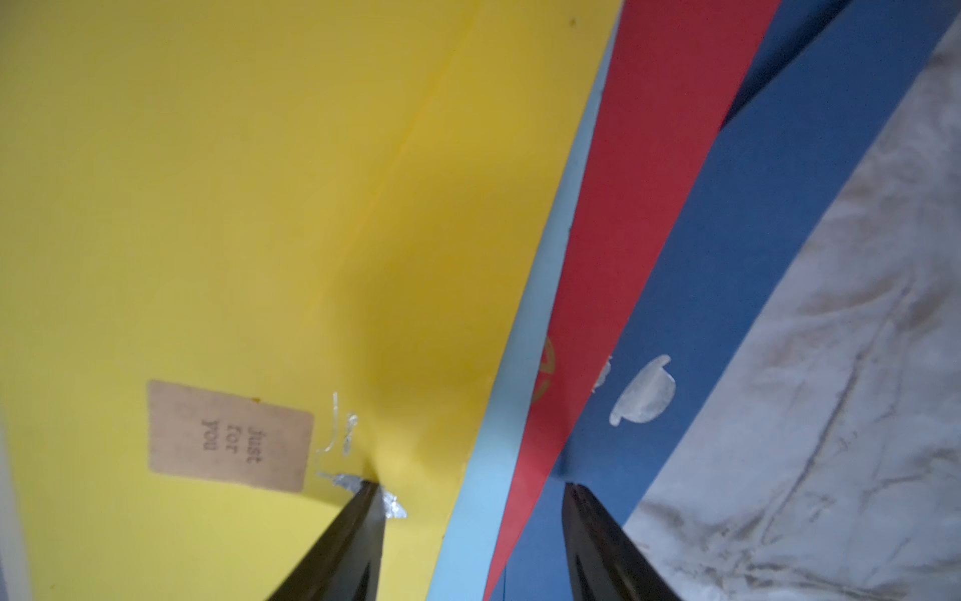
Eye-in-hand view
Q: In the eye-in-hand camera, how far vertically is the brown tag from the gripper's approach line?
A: up: 1.9cm
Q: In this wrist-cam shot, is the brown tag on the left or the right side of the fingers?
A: left
